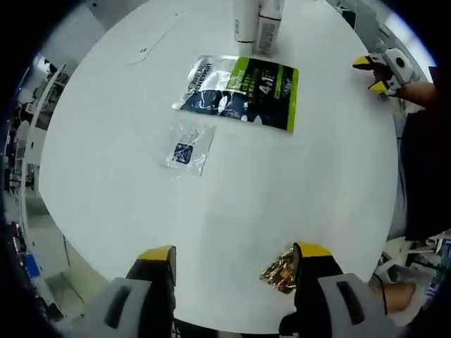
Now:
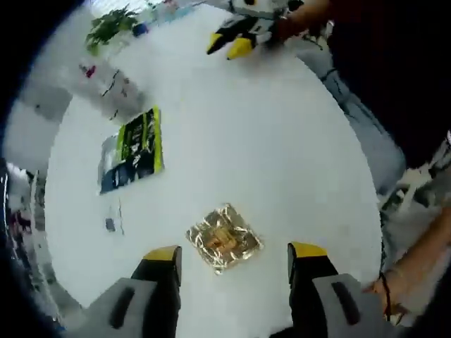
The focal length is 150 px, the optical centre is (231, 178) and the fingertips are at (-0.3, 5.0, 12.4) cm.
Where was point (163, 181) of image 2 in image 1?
[284, 143]
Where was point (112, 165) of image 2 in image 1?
[219, 88]
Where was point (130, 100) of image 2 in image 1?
[270, 42]
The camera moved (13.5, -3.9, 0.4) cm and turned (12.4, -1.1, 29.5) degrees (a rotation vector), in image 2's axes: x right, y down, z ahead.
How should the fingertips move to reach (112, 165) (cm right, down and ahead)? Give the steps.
Same point in image 1: (219, 88)
Lens distortion: too large to triangulate
Depth by eye ≈ 18.7 cm
Right of the camera ≈ -19.7 cm
Down from the camera ≈ -2.1 cm
Offset = (right, down, depth) - fingertips = (-19.7, -2.1, 18.7) - (-0.3, 5.0, 12.4) = (-19.4, -7.1, 6.3) cm
Between the fingers? no
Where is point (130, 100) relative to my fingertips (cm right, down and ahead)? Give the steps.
Same point in image 1: (270, 42)
Lens distortion: too large to triangulate
Depth by eye ≈ 18.4 cm
Right of the camera ≈ -17.4 cm
Down from the camera ≈ -13.4 cm
Offset = (right, down, depth) - fingertips = (-17.4, -13.4, 18.4) - (-0.3, 5.0, 12.4) = (-17.1, -18.4, 6.0) cm
Between the fingers? no
